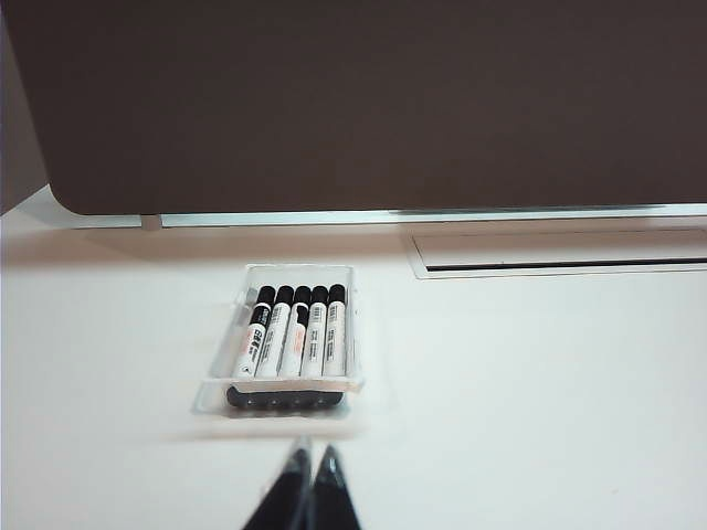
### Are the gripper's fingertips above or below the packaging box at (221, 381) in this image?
below

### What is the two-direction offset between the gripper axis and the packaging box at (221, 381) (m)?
0.083 meters left, 0.140 meters down

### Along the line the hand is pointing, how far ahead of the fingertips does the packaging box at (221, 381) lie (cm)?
17.9 centimeters

